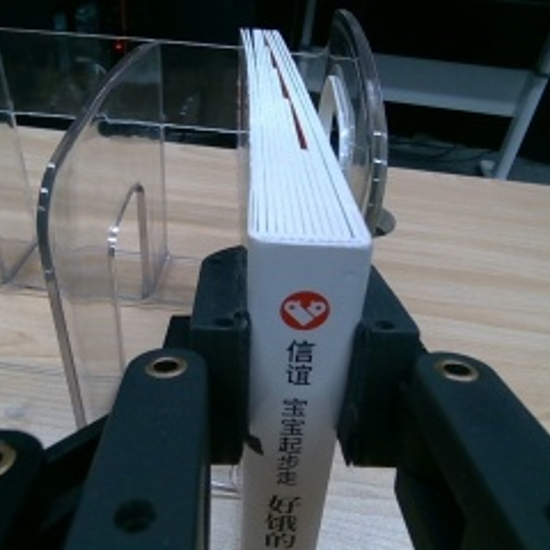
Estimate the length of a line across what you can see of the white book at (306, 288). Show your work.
Actual size ≈ 1.8 cm
Edges: (249, 288), (366, 289)
Apparent size = sqrt((366 - 249)^2 + (289 - 288)^2) = 117 px
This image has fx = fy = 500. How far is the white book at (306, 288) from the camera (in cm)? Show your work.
Depth = focal length * actual size / apparent size = 500 * 1.8 / 117 = 7.7 cm
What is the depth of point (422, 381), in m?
0.07
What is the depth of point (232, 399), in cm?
8.1
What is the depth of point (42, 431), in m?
0.20
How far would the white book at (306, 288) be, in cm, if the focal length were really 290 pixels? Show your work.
Depth = focal length * actual size / apparent size = 290 * 1.8 / 117 = 4.5 cm
